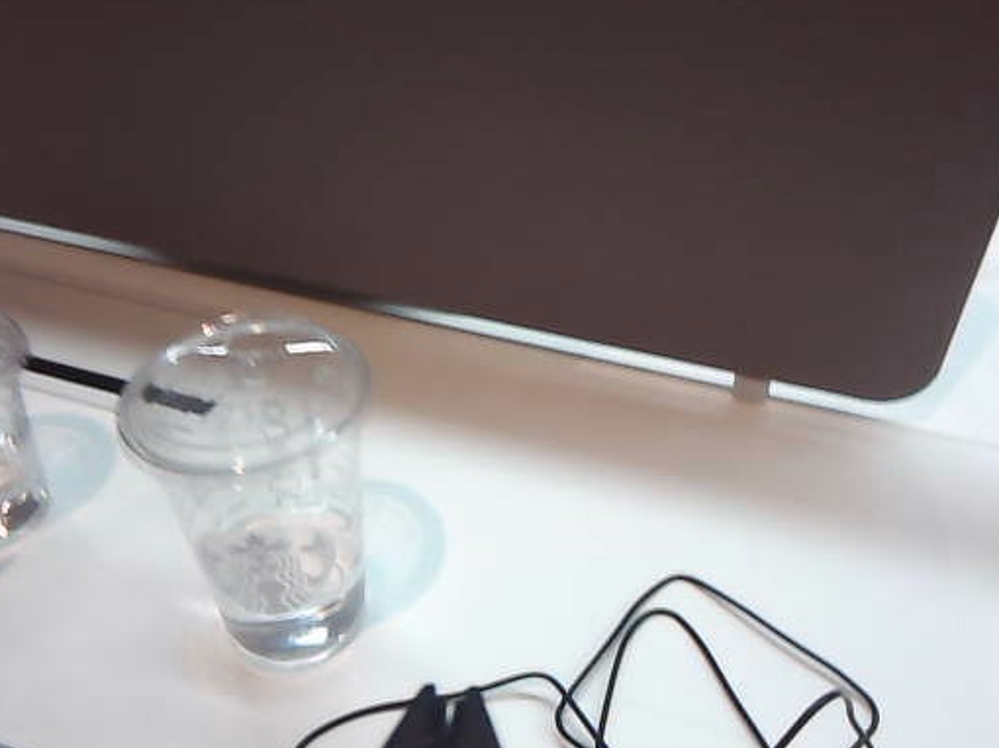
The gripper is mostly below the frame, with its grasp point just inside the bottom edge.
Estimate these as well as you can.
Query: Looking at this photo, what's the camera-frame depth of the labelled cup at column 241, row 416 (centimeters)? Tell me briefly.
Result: 34.0cm, roughly.
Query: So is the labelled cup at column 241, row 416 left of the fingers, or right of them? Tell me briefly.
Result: My answer: left.
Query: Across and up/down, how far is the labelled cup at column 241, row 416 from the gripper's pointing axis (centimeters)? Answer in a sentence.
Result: Move 10.9cm to the left and 10.8cm down.
